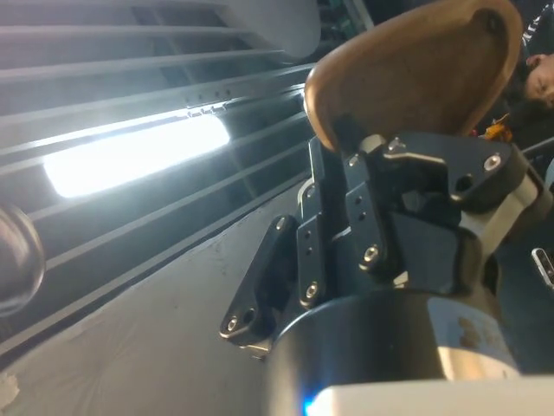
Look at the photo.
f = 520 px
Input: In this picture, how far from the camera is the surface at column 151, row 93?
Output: Around 2.33 m.
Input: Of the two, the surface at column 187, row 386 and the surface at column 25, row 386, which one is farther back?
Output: The surface at column 187, row 386, I'd say.
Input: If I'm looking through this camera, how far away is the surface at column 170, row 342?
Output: It's roughly 1.89 m from the lens.
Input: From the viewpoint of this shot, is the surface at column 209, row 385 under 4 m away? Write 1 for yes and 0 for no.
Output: 1
